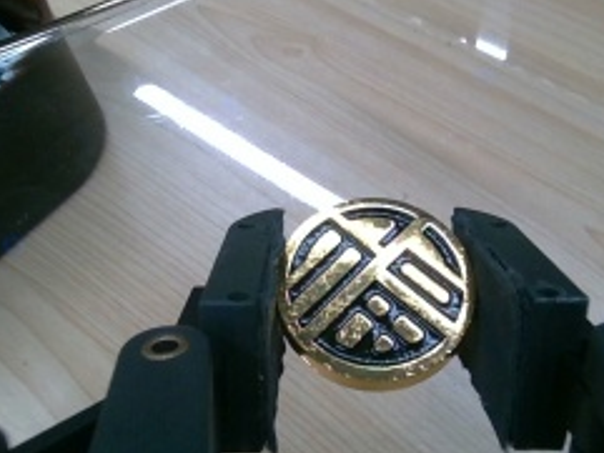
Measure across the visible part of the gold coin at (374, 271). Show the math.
Physical size ≈ 3.1 cm
Endpoints: (374, 201), (374, 389)
Size in the image = 389 - 201 = 188 px
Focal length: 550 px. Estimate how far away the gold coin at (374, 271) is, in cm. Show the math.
Distance = focal length * physical size / size in the image = 550 * 3.1 / 188 = 9.1 cm
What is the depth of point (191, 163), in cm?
23.8
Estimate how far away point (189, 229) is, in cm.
22.2
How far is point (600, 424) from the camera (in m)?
0.07
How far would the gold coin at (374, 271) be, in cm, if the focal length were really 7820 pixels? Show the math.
Distance = focal length * physical size / size in the image = 7820 * 3.1 / 188 = 128.9 cm
